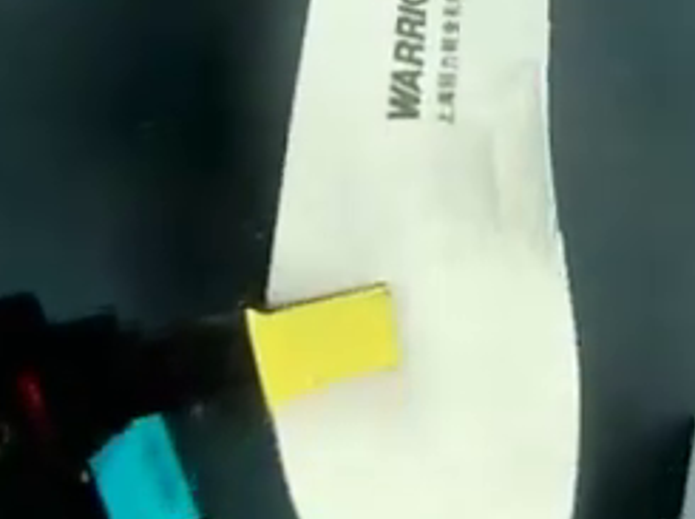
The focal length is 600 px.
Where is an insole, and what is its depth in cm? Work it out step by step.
Pixel: (429, 466)
Opposite edges: (274, 259), (560, 246)
Size in pixels = sqrt((560 - 274)^2 + (259 - 246)^2) = 286 px
True size: about 7.5 cm
Distance = focal length * true size / size in pixels = 600 * 7.5 / 286 = 15.7 cm
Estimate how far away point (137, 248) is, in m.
0.34
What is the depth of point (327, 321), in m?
0.14
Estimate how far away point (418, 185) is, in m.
0.15
